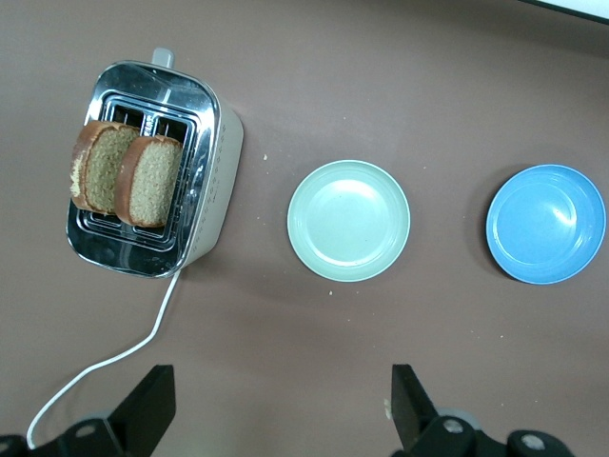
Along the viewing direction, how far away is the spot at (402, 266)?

About 0.631 m.

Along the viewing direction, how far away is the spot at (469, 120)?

About 0.602 m.

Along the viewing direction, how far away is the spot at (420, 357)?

About 0.651 m.

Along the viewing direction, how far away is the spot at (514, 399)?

About 0.660 m.

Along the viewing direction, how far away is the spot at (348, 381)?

About 0.655 m.

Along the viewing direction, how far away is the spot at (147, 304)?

About 0.637 m.

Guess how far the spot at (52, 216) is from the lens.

About 0.619 m.

